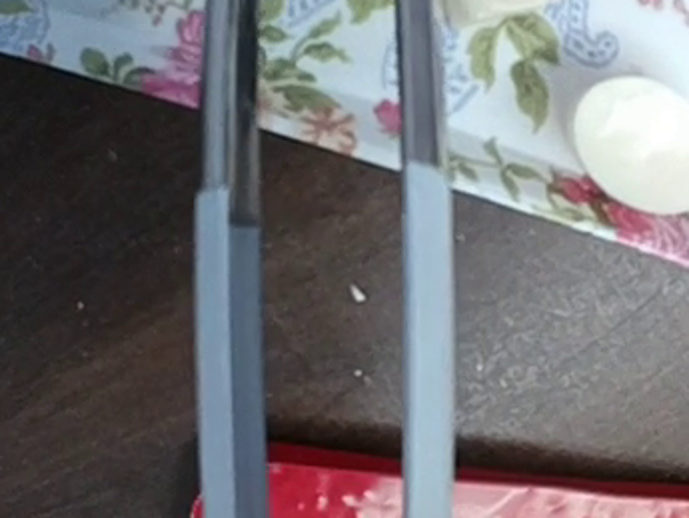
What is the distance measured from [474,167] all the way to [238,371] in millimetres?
94

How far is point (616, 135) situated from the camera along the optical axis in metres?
0.135

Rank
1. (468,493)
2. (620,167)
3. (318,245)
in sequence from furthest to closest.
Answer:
(468,493)
(318,245)
(620,167)

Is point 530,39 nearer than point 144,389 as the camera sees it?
Yes

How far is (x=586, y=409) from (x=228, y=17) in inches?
5.97

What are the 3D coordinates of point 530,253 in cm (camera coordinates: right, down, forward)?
(4.6, -0.1, 16.2)

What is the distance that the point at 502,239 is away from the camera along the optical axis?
0.161 metres

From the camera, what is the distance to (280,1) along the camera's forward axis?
0.140 metres

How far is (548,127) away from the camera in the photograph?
0.149 m

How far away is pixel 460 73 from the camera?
145 mm

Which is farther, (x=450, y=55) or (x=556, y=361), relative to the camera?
(x=556, y=361)

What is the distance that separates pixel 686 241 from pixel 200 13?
0.125 metres

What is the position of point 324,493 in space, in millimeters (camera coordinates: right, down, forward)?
(-5, 65, 180)

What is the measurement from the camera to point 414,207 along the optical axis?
6.1 centimetres

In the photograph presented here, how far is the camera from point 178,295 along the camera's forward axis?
0.165 m

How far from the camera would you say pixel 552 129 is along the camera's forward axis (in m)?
0.150

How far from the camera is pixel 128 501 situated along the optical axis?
0.604 ft

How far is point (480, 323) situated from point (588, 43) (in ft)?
0.241

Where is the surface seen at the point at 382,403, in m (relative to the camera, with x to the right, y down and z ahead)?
(0.010, 0.038, 0.174)

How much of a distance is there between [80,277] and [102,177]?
2.7cm

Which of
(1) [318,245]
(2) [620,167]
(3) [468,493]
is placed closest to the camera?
(2) [620,167]

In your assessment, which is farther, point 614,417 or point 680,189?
point 614,417

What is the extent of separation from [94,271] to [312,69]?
0.074m
